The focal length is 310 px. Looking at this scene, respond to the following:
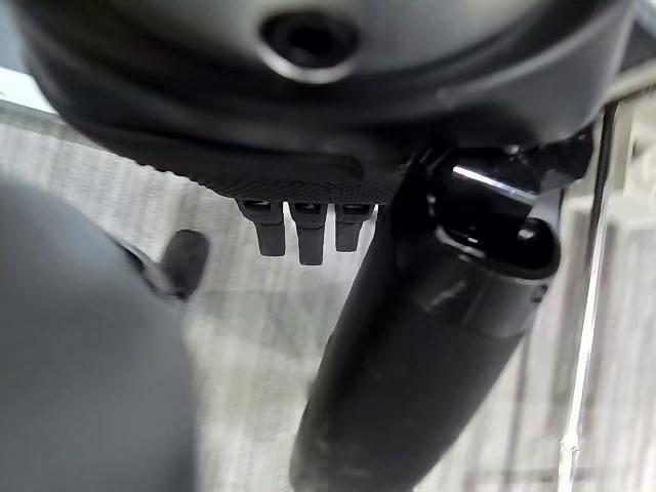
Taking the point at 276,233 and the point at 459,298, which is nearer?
the point at 459,298

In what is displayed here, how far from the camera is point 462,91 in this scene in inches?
1.88

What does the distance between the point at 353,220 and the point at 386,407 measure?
7.2cm

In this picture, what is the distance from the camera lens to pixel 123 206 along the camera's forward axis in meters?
0.522

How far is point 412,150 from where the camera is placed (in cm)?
5.9

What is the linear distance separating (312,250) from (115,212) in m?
0.502

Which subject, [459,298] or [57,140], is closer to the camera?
[459,298]

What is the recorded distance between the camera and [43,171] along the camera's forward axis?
0.483 m

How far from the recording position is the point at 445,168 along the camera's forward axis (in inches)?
2.32

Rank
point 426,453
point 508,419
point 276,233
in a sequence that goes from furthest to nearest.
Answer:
point 508,419, point 276,233, point 426,453

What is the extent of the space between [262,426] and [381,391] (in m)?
0.630

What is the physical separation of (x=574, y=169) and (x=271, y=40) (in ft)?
0.198

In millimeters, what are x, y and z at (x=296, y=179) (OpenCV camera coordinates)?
(-10, -18, 71)

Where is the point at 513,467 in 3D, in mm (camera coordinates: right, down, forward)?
(458, 563, 837)

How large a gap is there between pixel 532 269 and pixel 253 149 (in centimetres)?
5.9

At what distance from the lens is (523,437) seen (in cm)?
85.1

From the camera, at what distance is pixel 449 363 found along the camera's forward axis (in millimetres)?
68

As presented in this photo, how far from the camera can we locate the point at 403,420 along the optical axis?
7.6 cm

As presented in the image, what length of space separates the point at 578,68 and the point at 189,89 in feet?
0.195

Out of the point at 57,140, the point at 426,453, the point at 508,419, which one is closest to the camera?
the point at 426,453

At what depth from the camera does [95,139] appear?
0.199 feet

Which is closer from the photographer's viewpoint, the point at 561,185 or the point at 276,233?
the point at 561,185

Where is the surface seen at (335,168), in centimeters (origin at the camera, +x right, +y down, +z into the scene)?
(-0.1, -1.8, 6.4)
